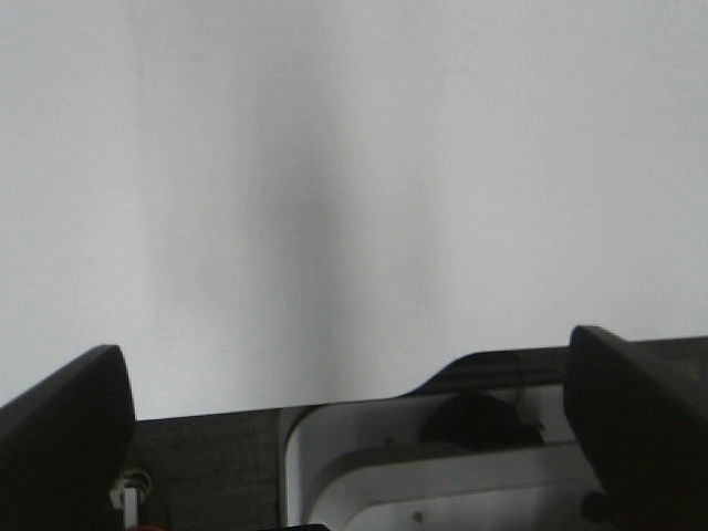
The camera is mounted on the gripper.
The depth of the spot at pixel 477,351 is 0.340 m.
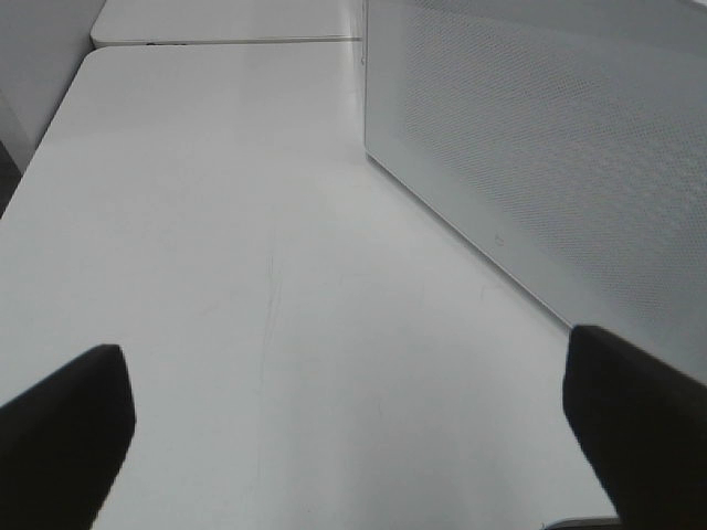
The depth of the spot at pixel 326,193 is 0.506 m.
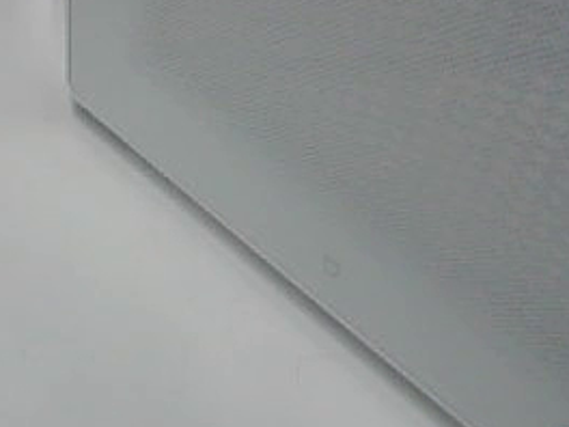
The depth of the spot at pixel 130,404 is 0.424 m.
